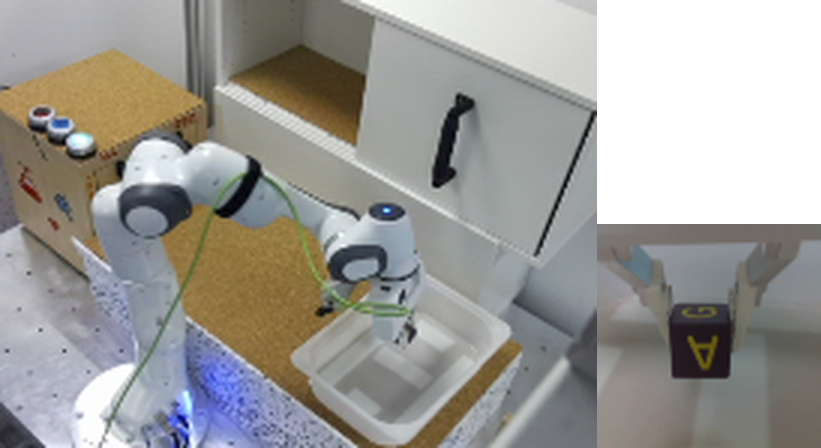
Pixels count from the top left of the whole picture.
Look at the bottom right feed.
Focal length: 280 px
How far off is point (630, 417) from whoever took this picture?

about 19.3 centimetres

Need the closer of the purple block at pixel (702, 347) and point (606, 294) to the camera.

the purple block at pixel (702, 347)

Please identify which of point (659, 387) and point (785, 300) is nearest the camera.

point (659, 387)

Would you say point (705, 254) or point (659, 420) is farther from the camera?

point (705, 254)

